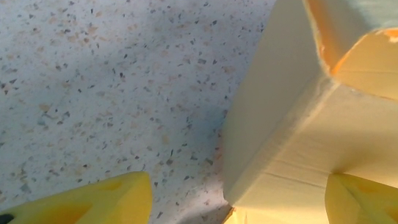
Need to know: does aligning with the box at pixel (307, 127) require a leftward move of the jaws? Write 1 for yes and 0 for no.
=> 0
